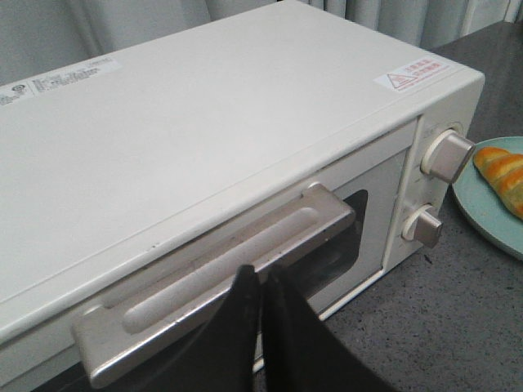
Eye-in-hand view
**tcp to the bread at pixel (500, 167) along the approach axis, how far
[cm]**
32.0 cm

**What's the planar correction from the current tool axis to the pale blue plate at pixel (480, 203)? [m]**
right 0.240 m, down 0.106 m

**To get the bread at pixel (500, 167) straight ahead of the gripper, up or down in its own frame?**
down

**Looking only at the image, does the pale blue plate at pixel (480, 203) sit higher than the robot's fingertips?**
yes

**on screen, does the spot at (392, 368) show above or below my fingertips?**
below

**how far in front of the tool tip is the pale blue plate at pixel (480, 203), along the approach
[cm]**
30.2 cm

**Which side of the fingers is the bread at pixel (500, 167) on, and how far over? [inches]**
right 10.4 in

